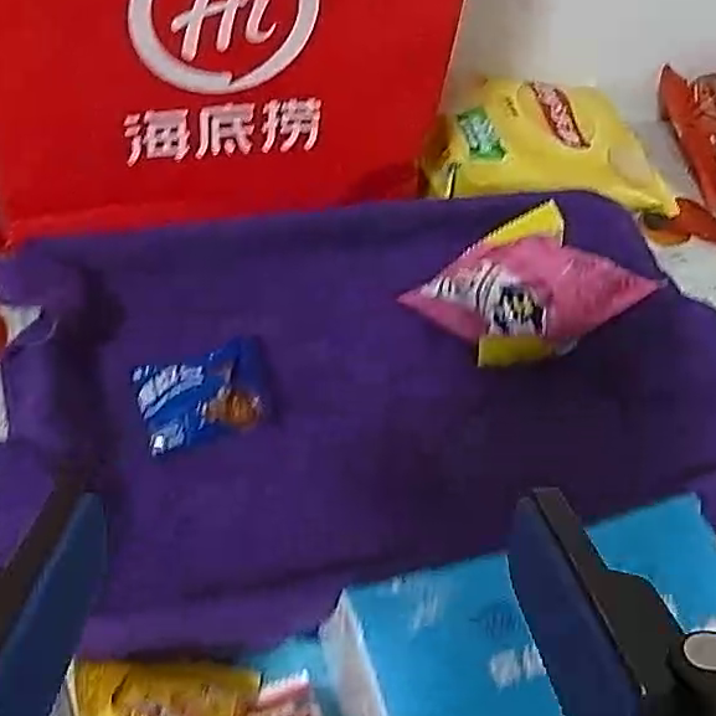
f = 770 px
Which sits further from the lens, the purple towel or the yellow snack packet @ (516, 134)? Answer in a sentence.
Comparing the yellow snack packet @ (516, 134) with the purple towel, the object at greater depth is the yellow snack packet.
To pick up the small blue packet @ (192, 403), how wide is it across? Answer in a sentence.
Side to side, the width of the small blue packet @ (192, 403) is about 3.8 centimeters.
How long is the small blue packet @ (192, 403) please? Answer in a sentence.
The true length of the small blue packet @ (192, 403), not its pixel size, is 5.8 centimeters.
